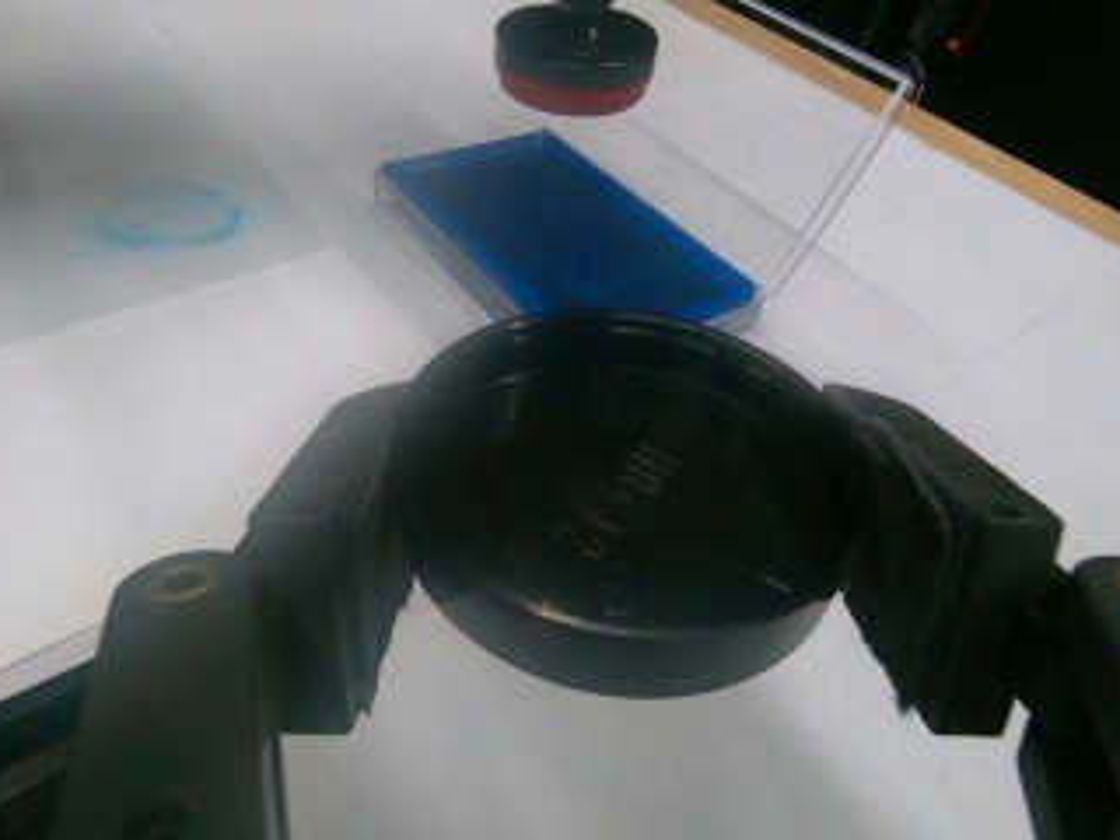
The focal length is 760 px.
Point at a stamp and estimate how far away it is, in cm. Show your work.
Pixel: (575, 57)
Endpoints: (495, 57), (656, 57)
Apparent size = 656 − 495 = 161 px
Physical size ≈ 4.9 cm
Distance from the camera = focal length × physical size / apparent size = 760 × 4.9 / 161 = 23.1 cm
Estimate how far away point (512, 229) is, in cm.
28.6
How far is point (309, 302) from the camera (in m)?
0.261
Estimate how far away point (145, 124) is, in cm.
32.6
